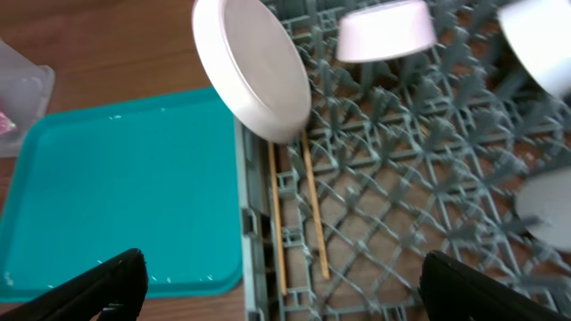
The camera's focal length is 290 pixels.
In which direction and by how much should the end effector translate sideways to align with the white plate at (x=254, y=66) in inches? Leave out the unit. Use signs: + is right. -> -1.2
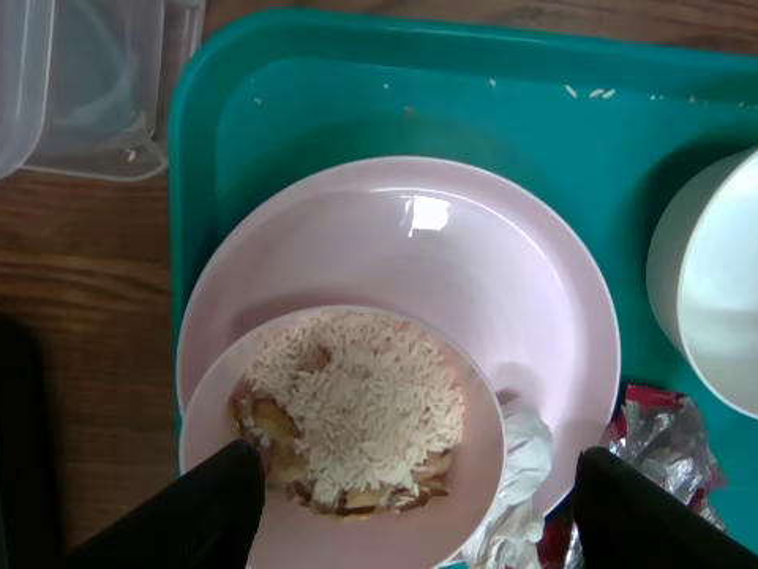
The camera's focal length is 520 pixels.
In which direction and by how much should the end effector translate sideways to align with the scrap bowl at (x=349, y=421) in inches? Leave out the unit. Use signs: + is right. -> -1.1
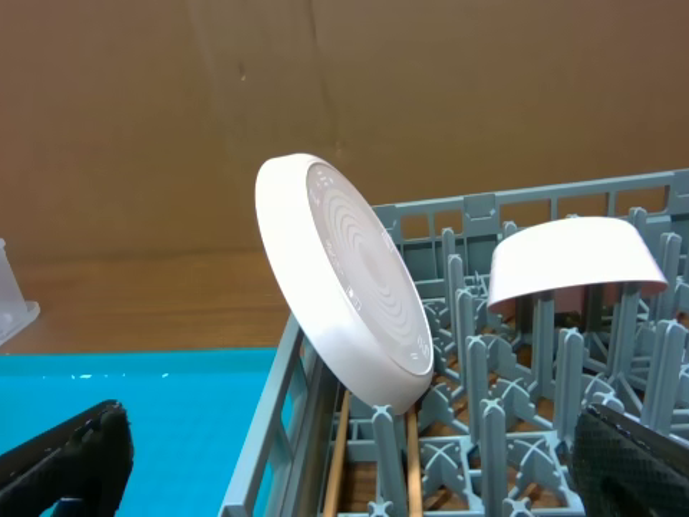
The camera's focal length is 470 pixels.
In which direction and by how much should the end effector translate sideways to align with the plate at (x=348, y=280) in inches? Leave out the unit. Use signs: + is right. -> -0.1
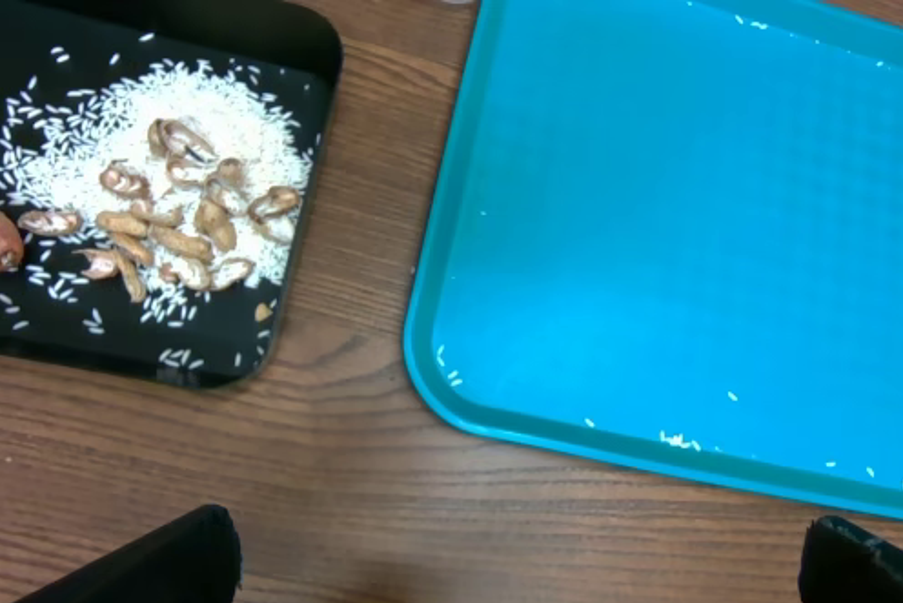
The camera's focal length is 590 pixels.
In which direction and by how much should the end effector translate sideways to align with the black tray at (x=48, y=337) in inches? Leave out the unit. Use signs: + is right. -> -8.7
